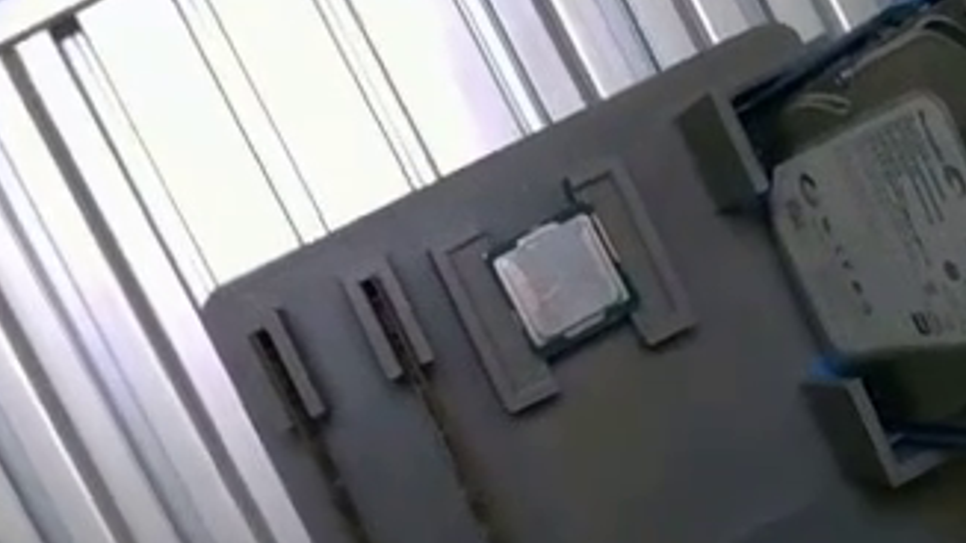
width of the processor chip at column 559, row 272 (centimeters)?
3.4 cm.
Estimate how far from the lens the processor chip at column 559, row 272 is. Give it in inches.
13.9 in.
